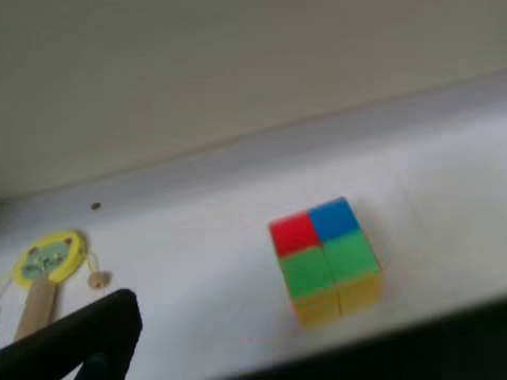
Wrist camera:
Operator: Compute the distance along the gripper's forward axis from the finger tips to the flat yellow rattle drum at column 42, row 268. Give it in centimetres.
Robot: 12.5cm.
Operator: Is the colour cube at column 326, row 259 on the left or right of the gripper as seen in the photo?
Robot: Right.
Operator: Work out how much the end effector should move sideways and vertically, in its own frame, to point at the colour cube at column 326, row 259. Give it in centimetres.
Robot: Right by 1.1cm and down by 4.8cm.
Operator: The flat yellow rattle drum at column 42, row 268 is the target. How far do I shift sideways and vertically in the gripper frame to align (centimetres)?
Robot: Left by 20.2cm and down by 10.0cm.
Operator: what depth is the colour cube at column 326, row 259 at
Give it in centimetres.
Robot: 19.1cm.
